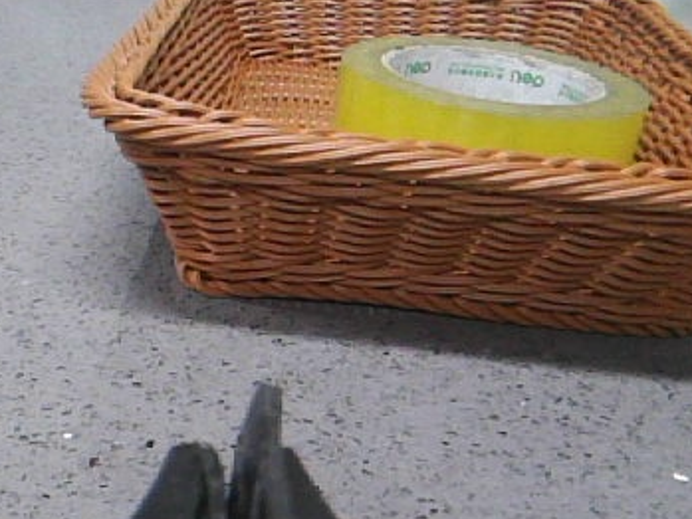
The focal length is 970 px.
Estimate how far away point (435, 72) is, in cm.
39.6
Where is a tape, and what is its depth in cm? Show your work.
Location: (589, 102)
Edge pixels: (340, 79), (644, 110)
Size in the image = √((644 − 340)² + (110 − 79)²) = 306 px
True size ≈ 10.3 cm
Depth = focal length × true size ÷ size in the image = 970 × 10.3 ÷ 306 = 32.7 cm
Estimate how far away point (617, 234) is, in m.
0.28
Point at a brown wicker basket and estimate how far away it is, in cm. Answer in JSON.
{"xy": [282, 205], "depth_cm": 27.9}
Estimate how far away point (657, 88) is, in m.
0.43
